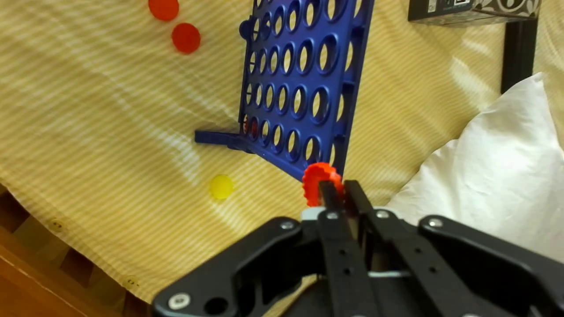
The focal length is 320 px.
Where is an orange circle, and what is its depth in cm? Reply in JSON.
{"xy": [187, 38], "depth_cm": 37.6}
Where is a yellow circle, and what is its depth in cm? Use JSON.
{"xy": [222, 183], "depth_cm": 43.1}
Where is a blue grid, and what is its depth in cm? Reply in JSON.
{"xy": [284, 120], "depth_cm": 27.5}
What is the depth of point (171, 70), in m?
0.378
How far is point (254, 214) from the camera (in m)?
0.460
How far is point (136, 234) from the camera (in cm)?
40.1
